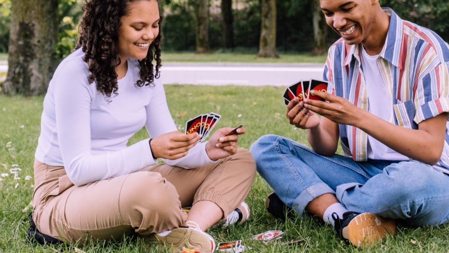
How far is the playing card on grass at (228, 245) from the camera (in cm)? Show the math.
Opposite edges: (217, 246), (244, 246)
Physical size ≈ 13.3 cm
Size in pixels = 244 − 217 = 27 px
Focal length ≈ 470 px
Distance = focal length × physical size ÷ size in pixels = 470 × 13.3 ÷ 27 = 231.5 cm
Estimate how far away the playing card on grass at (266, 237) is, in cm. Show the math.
Opposite edges: (254, 239), (282, 231)
Physical size ≈ 15.8 cm
Size in pixels = √((282 − 254)² + (239 − 231)²) = 29 px
Distance = focal length × physical size ÷ size in pixels = 470 × 15.8 ÷ 29 = 256.1 cm
